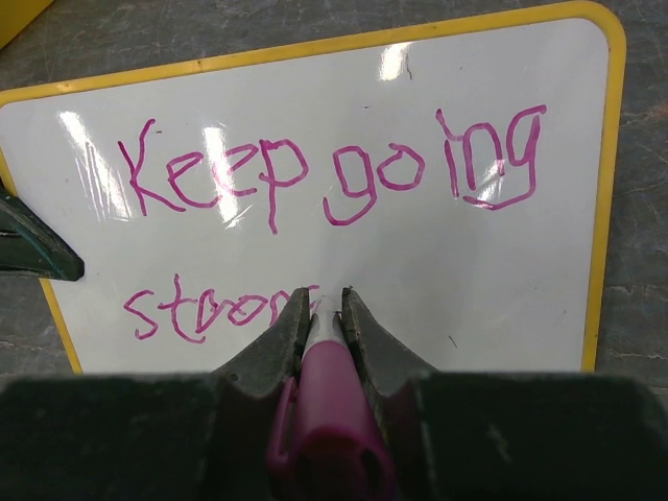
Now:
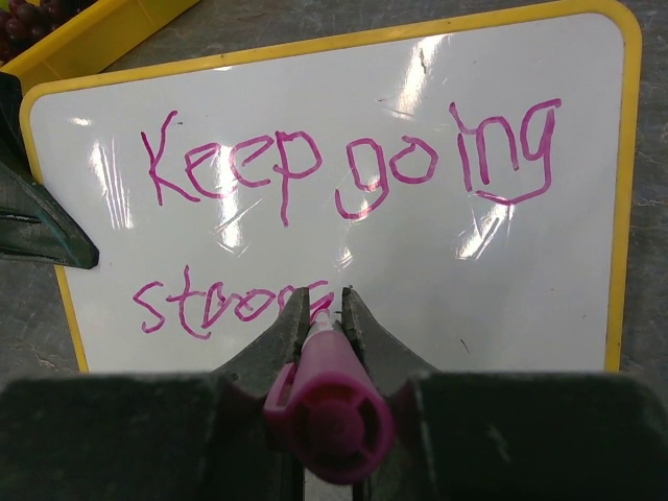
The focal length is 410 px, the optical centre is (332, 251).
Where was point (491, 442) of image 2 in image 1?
on the gripper
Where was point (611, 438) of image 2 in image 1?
on the gripper
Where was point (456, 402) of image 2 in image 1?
on the gripper
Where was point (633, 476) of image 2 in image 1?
on the gripper
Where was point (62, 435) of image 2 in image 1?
on the gripper
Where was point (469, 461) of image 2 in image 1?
on the gripper
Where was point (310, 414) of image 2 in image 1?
on the gripper
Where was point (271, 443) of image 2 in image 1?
on the gripper
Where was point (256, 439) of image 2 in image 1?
on the gripper
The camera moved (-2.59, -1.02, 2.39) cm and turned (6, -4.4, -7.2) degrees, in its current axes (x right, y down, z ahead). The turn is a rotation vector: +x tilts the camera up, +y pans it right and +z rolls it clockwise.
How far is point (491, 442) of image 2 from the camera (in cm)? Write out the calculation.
Same point in image 1: it moves with the camera, so can't triangulate
Estimated depth ≈ 3.1 cm
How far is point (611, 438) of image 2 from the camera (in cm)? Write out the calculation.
Same point in image 1: it moves with the camera, so can't triangulate
Estimated depth ≈ 3.1 cm
